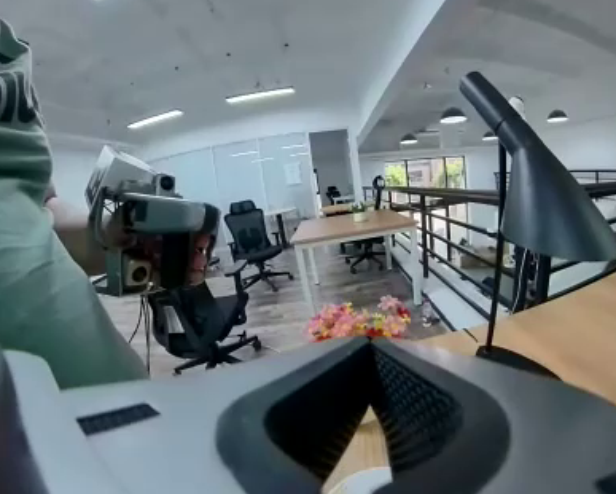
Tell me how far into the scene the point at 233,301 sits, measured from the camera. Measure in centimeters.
around 159.5 cm
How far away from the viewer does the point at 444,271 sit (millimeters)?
around 2014 mm
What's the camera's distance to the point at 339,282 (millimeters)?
around 2787 mm
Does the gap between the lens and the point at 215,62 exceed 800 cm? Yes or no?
no
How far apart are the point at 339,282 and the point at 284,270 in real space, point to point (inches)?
around 41.7 in
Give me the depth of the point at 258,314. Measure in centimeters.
around 240.6 cm
